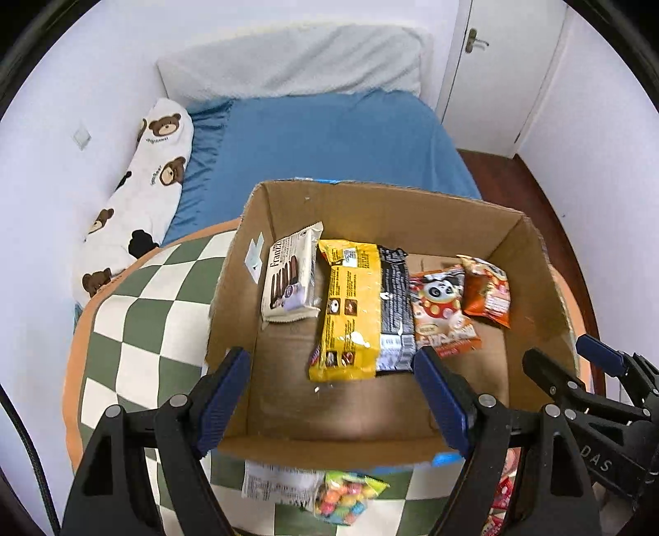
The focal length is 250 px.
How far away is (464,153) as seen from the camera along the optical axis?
5.254 feet

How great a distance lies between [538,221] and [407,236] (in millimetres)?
1813

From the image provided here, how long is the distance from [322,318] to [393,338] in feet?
0.256

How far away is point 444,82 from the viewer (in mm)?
1109

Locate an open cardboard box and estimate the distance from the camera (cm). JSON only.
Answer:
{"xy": [382, 215], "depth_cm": 27.1}

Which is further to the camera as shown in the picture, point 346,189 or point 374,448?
point 346,189

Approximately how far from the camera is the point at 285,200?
10.16 inches

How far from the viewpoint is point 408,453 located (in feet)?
0.535

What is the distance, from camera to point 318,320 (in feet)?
0.884

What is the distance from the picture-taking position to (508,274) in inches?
10.97

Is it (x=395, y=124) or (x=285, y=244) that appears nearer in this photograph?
(x=285, y=244)

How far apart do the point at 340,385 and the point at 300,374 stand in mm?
42

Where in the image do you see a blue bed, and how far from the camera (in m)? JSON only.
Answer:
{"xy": [329, 139], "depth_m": 0.916}

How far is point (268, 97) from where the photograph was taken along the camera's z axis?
107.7 centimetres

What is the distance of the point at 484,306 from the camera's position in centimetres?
25.0

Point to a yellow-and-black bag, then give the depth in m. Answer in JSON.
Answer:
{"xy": [358, 313], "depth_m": 0.246}

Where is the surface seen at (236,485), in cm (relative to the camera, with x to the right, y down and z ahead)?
(-10.4, 22.9, 19.6)

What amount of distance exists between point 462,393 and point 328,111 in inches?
49.35

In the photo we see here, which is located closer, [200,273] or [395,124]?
[200,273]

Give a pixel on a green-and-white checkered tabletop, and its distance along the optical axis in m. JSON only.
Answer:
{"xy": [136, 330], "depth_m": 0.252}

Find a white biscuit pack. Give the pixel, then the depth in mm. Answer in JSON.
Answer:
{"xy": [290, 280], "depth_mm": 256}

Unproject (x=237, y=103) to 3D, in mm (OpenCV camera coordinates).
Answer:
(-492, -933, 1042)
